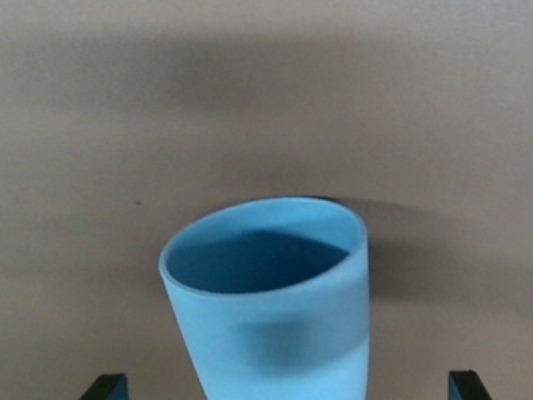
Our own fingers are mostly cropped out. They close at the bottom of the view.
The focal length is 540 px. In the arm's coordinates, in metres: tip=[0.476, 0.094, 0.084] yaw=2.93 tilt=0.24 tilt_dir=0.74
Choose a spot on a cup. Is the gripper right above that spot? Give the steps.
Cup: pixel (278, 338)
Spot straight below the gripper: (308, 322)
Error right in the picture ≈ -0.010 m
Error up in the picture ≈ -0.005 m
Picture right, in the arm's axes = (cos(yaw), sin(yaw)) = (cos(2.93), sin(2.93)) = (-0.978, 0.210)
Picture up, in the arm's axes = (-sin(yaw), cos(yaw)) = (-0.210, -0.978)
Move = error right * picture right + error up * picture up = -0.010 * (-0.978, 0.210) + (-0.005) * (-0.210, -0.978) = (0.011, 0.003) m
Target = tip + move = (0.476, 0.094) + (0.011, 0.003) = (0.487, 0.097) m
Length of the move = sqrt(0.011^2 + 0.003^2) = 0.011 m
Lined up (within 0.02 m)? 0.011 < 0.02, so yes
